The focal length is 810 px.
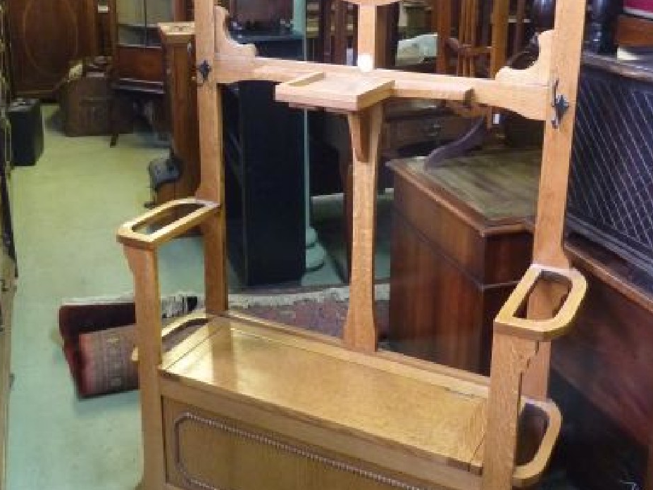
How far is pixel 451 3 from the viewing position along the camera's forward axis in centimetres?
319

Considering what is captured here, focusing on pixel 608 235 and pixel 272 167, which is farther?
pixel 272 167

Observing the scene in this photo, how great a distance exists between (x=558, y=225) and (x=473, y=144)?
0.87 meters

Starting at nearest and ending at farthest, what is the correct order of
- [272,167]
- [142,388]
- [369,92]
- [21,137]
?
[369,92], [142,388], [272,167], [21,137]

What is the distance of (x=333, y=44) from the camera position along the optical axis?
338 cm

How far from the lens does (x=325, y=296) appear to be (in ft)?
10.6

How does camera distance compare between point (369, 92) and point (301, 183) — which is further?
point (301, 183)

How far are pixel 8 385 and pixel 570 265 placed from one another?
6.01 ft

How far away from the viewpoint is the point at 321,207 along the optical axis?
13.8 ft

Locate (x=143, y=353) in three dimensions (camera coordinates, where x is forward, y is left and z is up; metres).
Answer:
(1.97, 0.44, -0.26)

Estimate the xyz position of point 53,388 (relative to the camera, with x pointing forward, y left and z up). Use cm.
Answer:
(271, 89, -47)

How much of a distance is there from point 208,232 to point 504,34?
51.6 inches

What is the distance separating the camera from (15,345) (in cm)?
295

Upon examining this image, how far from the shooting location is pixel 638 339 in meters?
1.73

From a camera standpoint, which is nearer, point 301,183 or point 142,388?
point 142,388

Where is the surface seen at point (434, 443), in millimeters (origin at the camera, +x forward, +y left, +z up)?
(1704, -222, -404)

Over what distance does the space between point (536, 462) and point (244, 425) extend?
65cm

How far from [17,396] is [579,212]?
6.04 feet

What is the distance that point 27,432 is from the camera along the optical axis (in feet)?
8.15

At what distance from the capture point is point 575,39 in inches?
60.4

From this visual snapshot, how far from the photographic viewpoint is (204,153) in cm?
203

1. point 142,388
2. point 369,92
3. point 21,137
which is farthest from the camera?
point 21,137

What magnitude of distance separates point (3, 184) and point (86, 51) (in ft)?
11.9
